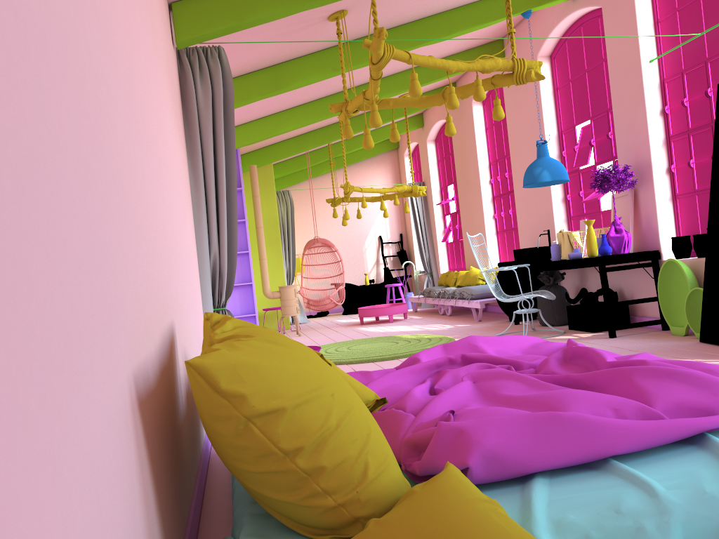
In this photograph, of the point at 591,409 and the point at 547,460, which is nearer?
the point at 547,460

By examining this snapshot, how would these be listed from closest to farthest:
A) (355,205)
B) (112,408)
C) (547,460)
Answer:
(112,408)
(547,460)
(355,205)

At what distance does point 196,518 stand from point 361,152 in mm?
13202

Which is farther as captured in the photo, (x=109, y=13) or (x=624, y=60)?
(x=624, y=60)

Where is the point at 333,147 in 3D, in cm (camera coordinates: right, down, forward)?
(-53, -265, 1278)

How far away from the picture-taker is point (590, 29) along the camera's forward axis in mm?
7441

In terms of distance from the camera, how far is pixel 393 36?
676cm

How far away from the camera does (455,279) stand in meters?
11.1

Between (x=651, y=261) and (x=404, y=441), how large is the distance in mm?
5152

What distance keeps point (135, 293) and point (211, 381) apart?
332 mm

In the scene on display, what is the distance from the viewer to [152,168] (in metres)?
2.30

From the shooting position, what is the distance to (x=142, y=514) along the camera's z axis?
1.36 metres

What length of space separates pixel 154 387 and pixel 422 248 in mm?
11818

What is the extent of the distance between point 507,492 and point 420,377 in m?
1.12

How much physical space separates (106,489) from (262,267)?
901 centimetres

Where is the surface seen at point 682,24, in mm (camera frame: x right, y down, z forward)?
(3104, -2430, 5991)

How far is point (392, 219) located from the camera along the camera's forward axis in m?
15.3

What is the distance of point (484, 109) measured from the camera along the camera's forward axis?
10.6m

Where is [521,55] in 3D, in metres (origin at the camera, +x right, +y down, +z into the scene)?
(2.26, -3.09, 8.71)

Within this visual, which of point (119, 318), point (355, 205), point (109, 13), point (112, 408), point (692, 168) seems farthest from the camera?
point (355, 205)

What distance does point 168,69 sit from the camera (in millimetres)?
3668

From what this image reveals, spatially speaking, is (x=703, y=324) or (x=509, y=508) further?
(x=703, y=324)

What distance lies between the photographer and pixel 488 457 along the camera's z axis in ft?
6.02
